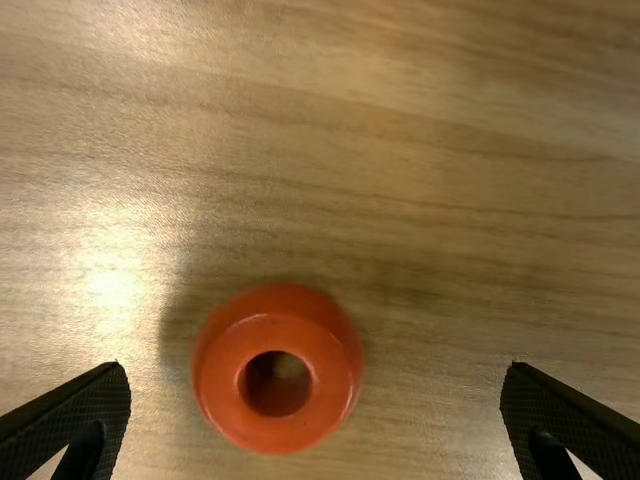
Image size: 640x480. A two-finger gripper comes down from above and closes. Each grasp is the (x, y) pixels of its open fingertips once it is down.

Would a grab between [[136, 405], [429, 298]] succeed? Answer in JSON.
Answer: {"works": true}

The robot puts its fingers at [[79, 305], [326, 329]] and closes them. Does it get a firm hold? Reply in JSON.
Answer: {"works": false, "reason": "finger_hits_object"}

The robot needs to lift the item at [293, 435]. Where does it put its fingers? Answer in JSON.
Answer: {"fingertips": [[158, 344], [397, 359]]}

